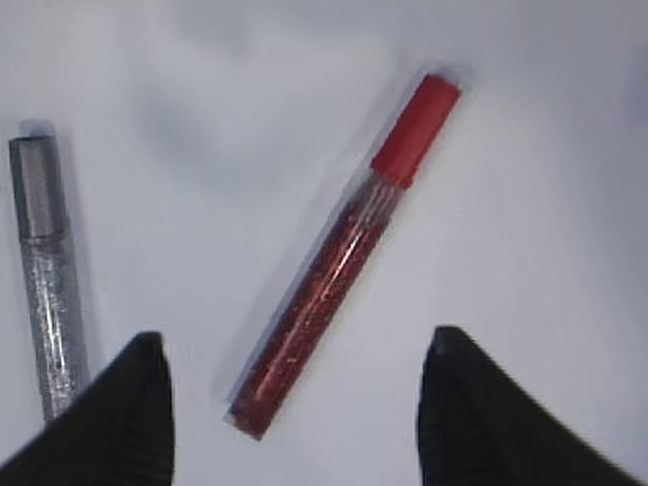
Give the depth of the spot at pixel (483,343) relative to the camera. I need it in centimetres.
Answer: 25.1 centimeters
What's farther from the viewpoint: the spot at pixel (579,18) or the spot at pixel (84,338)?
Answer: the spot at pixel (84,338)
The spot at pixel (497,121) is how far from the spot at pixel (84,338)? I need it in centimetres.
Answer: 15.3 centimeters
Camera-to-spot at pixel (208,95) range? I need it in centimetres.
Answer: 23.4 centimeters
